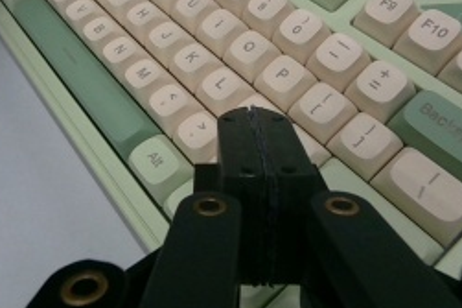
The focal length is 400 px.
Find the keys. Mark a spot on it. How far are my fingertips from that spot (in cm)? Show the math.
Where the fingertips would meet: at (246, 137), depth ≈ 11.2 cm
Keys: at (231, 50), depth ≈ 16.1 cm
Forward = object depth - fingertip depth = 16.1 - 11.2 = 4.9 cm
Right of the fingertips ≈ -0.2 cm
Down from the fingertips ≈ -3.2 cm
Distance = √(forward² + right² + down²) = √(4.9² + (-0.2)² + (-3.2)²) = 5.9 cm
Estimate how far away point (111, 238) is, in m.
0.160
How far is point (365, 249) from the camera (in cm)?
5.5
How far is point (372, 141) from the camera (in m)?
0.128
